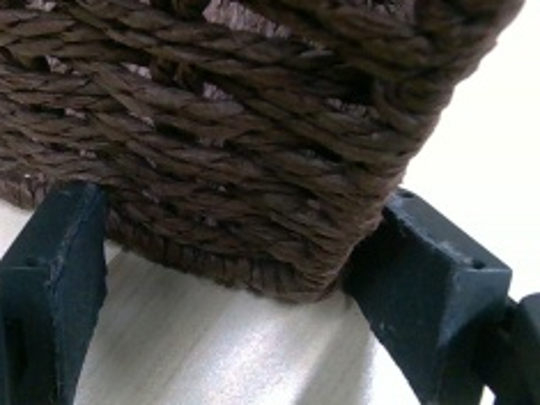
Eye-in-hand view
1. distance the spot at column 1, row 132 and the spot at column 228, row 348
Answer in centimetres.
6.2
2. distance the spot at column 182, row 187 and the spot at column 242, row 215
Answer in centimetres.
1.0
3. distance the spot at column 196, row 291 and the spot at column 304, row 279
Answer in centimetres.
3.1
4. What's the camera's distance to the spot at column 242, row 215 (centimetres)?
8.0
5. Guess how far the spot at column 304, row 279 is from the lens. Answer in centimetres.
8.8
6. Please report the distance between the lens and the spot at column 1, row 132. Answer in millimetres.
80
